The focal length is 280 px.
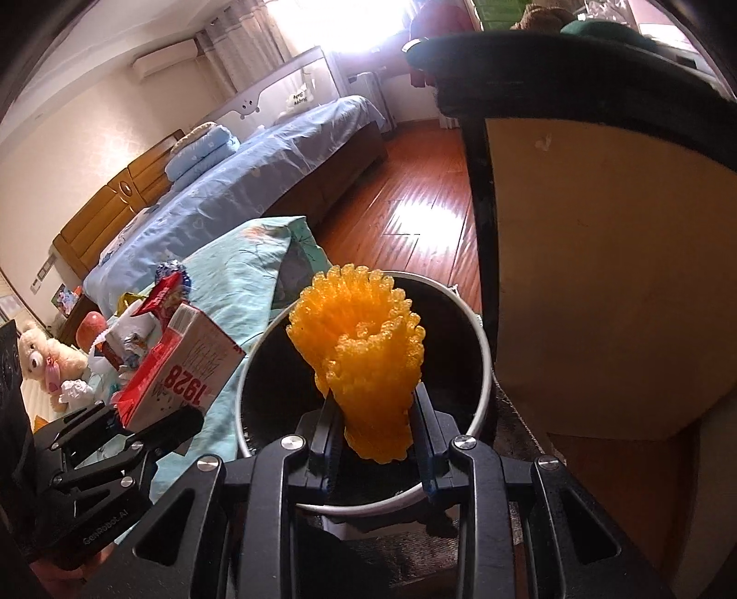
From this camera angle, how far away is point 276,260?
0.384 meters

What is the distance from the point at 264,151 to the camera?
3.057 feet

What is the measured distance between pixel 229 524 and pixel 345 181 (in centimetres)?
154.1

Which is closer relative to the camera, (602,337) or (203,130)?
(602,337)

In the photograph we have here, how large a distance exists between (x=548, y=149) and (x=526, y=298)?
148 mm

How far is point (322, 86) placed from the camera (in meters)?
1.455

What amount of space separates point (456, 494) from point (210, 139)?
2.128 m

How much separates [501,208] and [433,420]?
0.549 feet

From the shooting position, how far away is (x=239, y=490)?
0.061 m

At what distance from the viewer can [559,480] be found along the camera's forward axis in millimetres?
55

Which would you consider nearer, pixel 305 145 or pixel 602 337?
pixel 602 337

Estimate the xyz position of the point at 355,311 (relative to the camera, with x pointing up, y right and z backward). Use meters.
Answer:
(0.002, -0.006, -0.099)

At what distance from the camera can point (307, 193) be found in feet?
3.762

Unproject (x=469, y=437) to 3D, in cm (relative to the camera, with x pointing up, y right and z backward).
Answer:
(-3.8, 3.0, -8.1)

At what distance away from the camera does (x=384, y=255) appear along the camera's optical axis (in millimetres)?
1071

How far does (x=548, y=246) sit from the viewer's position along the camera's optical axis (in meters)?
0.188

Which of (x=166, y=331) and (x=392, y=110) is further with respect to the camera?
(x=392, y=110)

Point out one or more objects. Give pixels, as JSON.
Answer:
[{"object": "bin", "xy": [479, 369]}, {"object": "yellow foam net", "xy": [364, 355]}]
